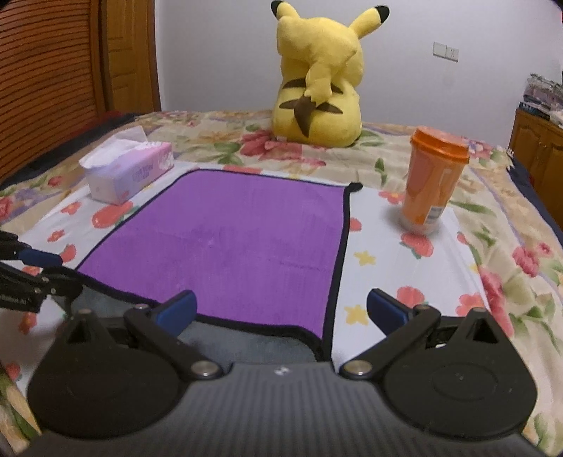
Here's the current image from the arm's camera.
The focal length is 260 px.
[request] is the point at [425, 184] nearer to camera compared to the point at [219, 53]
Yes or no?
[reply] Yes.
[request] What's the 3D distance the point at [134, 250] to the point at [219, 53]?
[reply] ~167.4 centimeters.
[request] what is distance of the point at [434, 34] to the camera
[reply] ~100.6 centimeters.
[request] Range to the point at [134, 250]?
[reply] ~27.7 centimeters.
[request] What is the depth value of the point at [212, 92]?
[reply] ~159.0 centimeters.
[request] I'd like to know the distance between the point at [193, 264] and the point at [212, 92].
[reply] ~170.9 centimeters.
